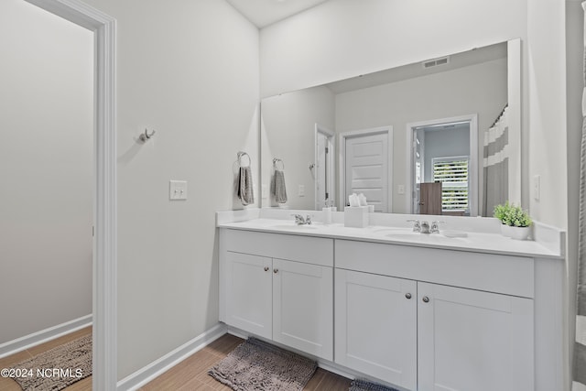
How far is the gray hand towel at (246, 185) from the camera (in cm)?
226.4
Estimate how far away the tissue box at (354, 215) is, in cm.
191.2
